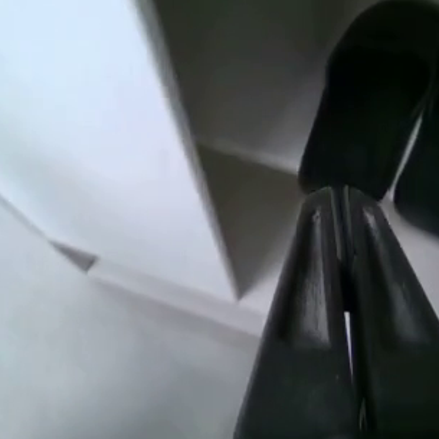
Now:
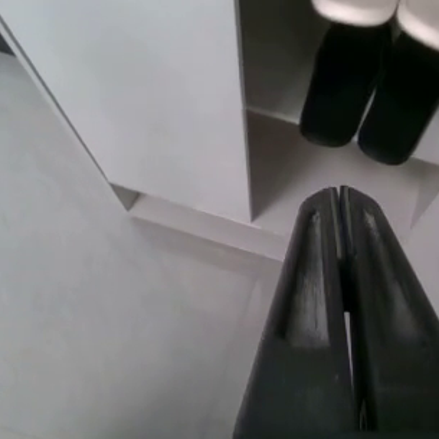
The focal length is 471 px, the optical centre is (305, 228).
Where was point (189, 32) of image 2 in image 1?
out of view
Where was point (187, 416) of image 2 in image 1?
out of view
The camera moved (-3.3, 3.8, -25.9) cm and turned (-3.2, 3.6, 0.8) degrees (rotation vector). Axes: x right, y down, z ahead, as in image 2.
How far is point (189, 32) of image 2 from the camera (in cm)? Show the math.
Match in image 1: out of view, so can't triangulate
Estimated depth ~ 39.9 cm
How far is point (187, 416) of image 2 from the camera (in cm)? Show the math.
Match in image 1: out of view, so can't triangulate
Estimated depth ~ 91.3 cm
